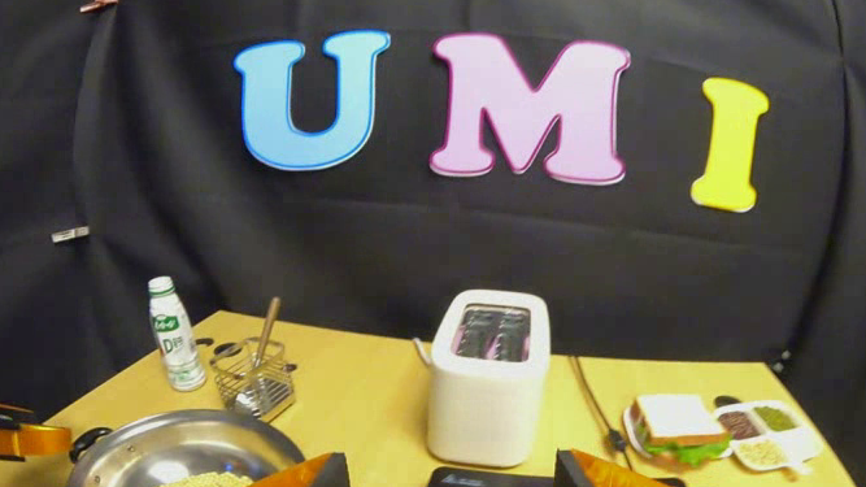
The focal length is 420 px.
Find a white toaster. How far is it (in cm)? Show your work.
Pixel: (492, 351)
Edges: (433, 372), (543, 382)
Apparent size = √((543 − 433)² + (382 − 372)²) = 110 px
Actual size ≈ 11.3 cm
Distance from the camera = focal length × actual size / apparent size = 420 × 11.3 / 110 = 43.1 cm
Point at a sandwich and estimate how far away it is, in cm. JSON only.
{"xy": [677, 429], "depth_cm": 43.2}
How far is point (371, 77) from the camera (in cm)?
72.3
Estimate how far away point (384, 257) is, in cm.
84.4
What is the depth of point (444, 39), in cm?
69.4
